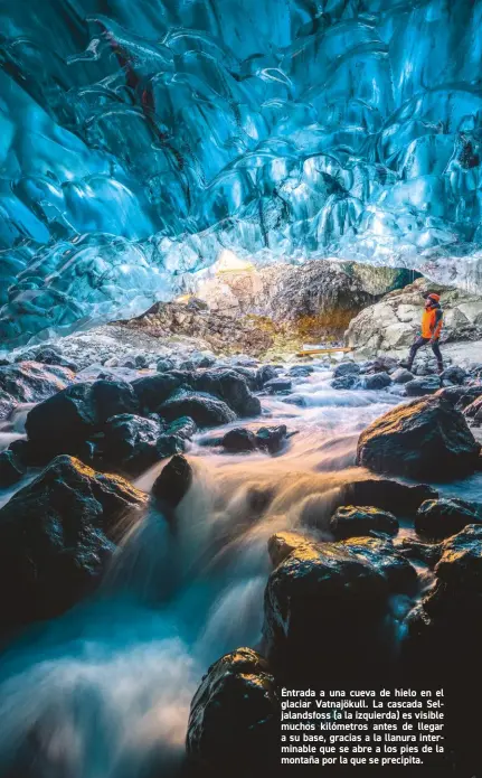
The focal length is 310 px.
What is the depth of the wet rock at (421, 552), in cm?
214.8
